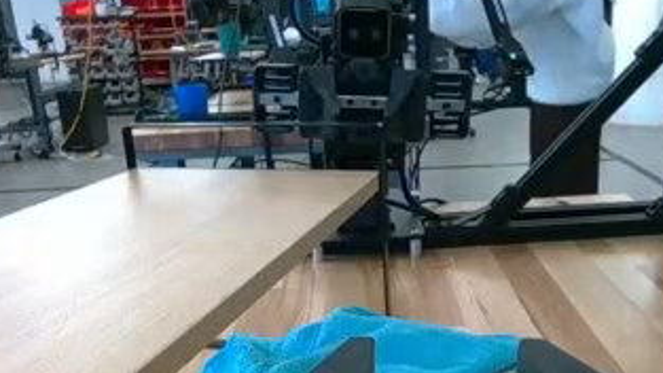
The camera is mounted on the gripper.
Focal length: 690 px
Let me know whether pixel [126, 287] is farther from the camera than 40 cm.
no
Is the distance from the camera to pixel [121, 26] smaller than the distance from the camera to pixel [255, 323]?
no
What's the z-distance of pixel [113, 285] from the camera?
Looks like 30 cm.
